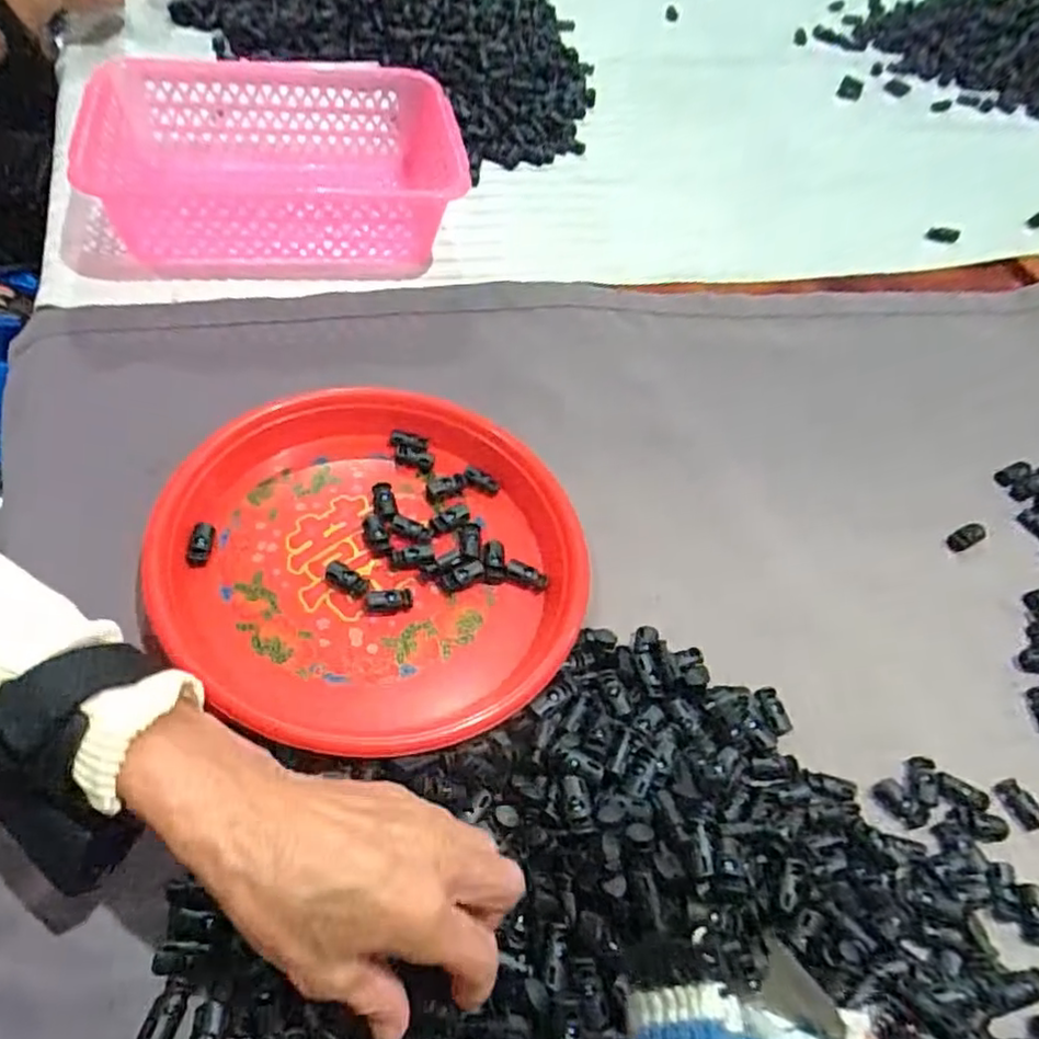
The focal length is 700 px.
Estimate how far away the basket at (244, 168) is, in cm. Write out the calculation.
Opposite edges: (66, 168), (470, 173)
Physical span ≈ 35.9 cm
Apparent span = √((470 - 66)² + (173 - 168)²) = 404 px
Distance = focal length · physical span / apparent span = 700 · 35.9 / 404 = 62.2 cm
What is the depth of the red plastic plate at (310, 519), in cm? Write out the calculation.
Opposite edges: (138, 572), (591, 572)
Physical span ≈ 27.8 cm
Apparent span = 591 - 138 = 453 px
Distance = focal length · physical span / apparent span = 700 · 27.8 / 453 = 43.0 cm
